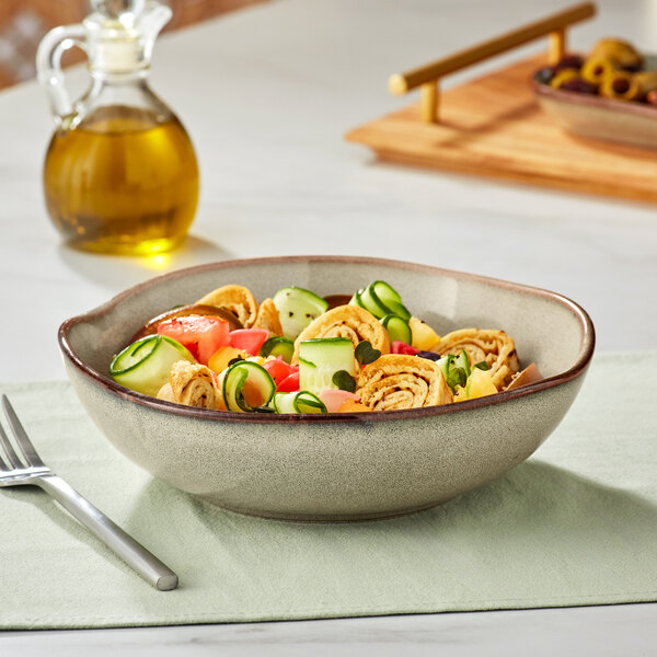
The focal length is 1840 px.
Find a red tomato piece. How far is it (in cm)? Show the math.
Pixel: (197, 334)
Edge pixels: (158, 326), (229, 341)
Size in pixels = sqrt((229 - 158)^2 + (341 - 326)^2) = 73 px
Actual size: about 3.0 cm
Distance from the camera = focal length * actual size / size in pixels = 1840 * 3.0 / 73 = 75.6 cm
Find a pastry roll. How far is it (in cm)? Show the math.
Pixel: (402, 383)
Edge pixels: (358, 383), (448, 385)
Size in pixels = sqrt((448 - 358)^2 + (385 - 383)^2) = 90 px
Actual size: about 3.5 cm
Distance from the camera = focal length * actual size / size in pixels = 1840 * 3.5 / 90 = 71.6 cm
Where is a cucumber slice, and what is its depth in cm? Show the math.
Pixel: (148, 364)
Edge pixels: (113, 378), (184, 347)
Size in pixels = sqrt((184 - 113)^2 + (378 - 347)^2) = 77 px
Actual size: about 3.1 cm
Distance from the camera = focal length * actual size / size in pixels = 1840 * 3.1 / 77 = 74.1 cm
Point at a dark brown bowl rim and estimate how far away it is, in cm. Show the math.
Pixel: (330, 417)
Edge pixels: (62, 352), (592, 343)
Size in pixels = sqrt((592 - 62)^2 + (352 - 343)^2) = 530 px
Actual size: about 20.2 cm
Distance from the camera = focal length * actual size / size in pixels = 1840 * 20.2 / 530 = 70.1 cm
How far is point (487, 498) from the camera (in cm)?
74.6
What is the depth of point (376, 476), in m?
0.69
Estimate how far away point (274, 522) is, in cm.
72.7
